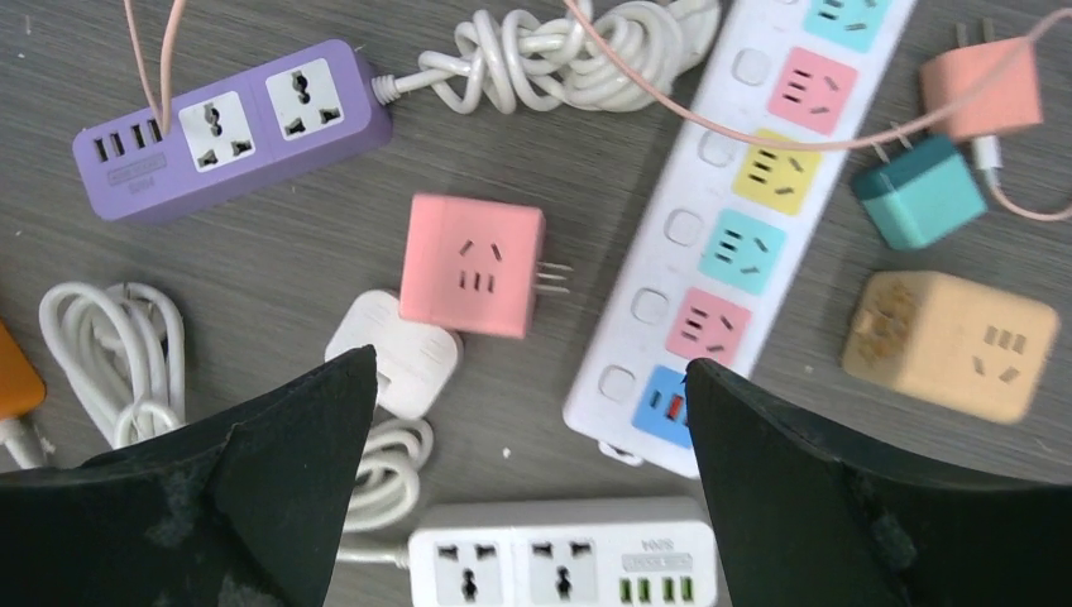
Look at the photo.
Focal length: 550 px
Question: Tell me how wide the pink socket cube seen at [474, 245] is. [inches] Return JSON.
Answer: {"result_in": 2.3}

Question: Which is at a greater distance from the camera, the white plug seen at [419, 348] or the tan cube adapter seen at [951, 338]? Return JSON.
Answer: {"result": "white plug"}

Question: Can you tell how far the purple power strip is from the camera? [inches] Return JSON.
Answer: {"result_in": 10.9}

